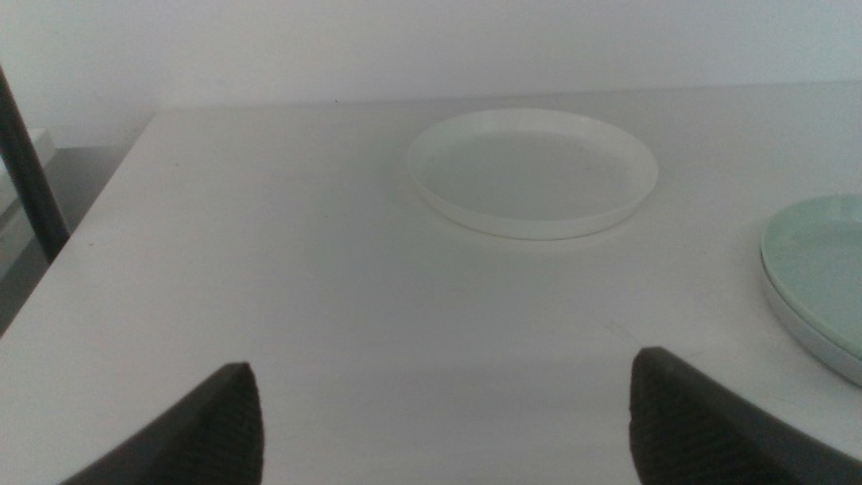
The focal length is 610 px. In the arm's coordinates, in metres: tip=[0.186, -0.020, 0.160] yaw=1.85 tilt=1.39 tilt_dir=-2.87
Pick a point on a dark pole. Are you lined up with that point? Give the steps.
Dark pole: pixel (16, 146)
Where the gripper would land, going straight down: below the picture
Offset right in the picture ≈ -0.252 m
Offset up in the picture ≈ 0.265 m
Picture right, in the arm's axes = (cos(yaw), sin(yaw)) = (cos(1.85), sin(1.85)) = (-0.276, 0.961)
Picture up, in the arm's axes = (-sin(yaw), cos(yaw)) = (-0.961, -0.276)
Move = offset right × picture right + offset up × picture up = -0.252 × (-0.276, 0.961) + 0.265 × (-0.961, -0.276) = (-0.185, -0.315) m
New position = tip + move = (0.186, -0.020) + (-0.185, -0.315) = (0.001, -0.335) m
Distance to move = √((-0.185)² + (-0.315)²) = 0.365 m
Lined up (within 0.02 m)? 0.365 ≥ 0.02, so no
